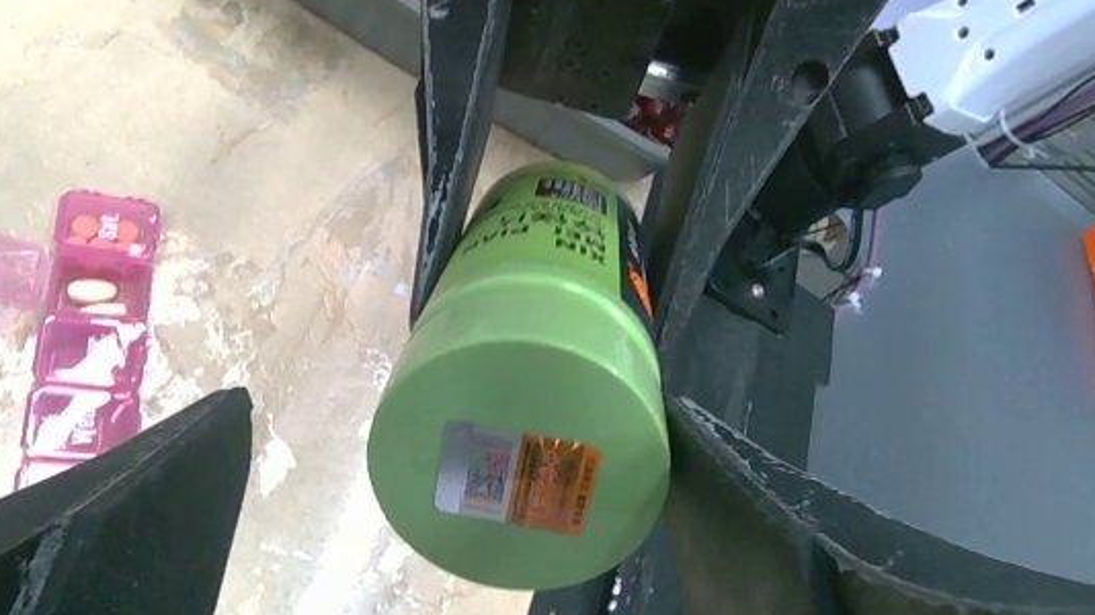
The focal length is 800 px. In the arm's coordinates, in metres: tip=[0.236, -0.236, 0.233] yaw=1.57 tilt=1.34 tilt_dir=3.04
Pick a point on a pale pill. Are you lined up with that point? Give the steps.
Pale pill: at (85, 290)
Spot straight below the gripper: (448, 413)
Offset right in the picture ≈ -0.082 m
Offset up in the picture ≈ 0.105 m
Picture right, in the arm's axes = (cos(yaw), sin(yaw)) = (cos(1.57), sin(1.57)) = (0.001, 1.000)
Picture up, in the arm's axes = (-sin(yaw), cos(yaw)) = (-1.000, 0.001)
Move = offset right × picture right + offset up × picture up = -0.082 × (0.001, 1.000) + 0.105 × (-1.000, 0.001) = (-0.105, -0.082) m
Target = tip + move = (0.236, -0.236) + (-0.105, -0.082) = (0.131, -0.318) m
Length of the move = √((-0.105)² + (-0.082)²) = 0.133 m
Lined up (within 0.02 m)? 0.133 ≥ 0.02, so no
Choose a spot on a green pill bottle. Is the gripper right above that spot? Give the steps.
Green pill bottle: at (517, 454)
Spot straight below the gripper: (448, 413)
Offset right in the picture ≈ 0.003 m
Offset up in the picture ≈ -0.012 m
Picture right, in the arm's axes = (cos(yaw), sin(yaw)) = (cos(1.57), sin(1.57)) = (0.001, 1.000)
Picture up, in the arm's axes = (-sin(yaw), cos(yaw)) = (-1.000, 0.001)
Move = offset right × picture right + offset up × picture up = 0.003 × (0.001, 1.000) + (-0.012) × (-1.000, 0.001) = (0.012, 0.003) m
Target = tip + move = (0.236, -0.236) + (0.012, 0.003) = (0.248, -0.233) m
Length of the move = √(0.012² + 0.003²) = 0.012 m
Lined up (within 0.02 m)? 0.012 < 0.02, so yes
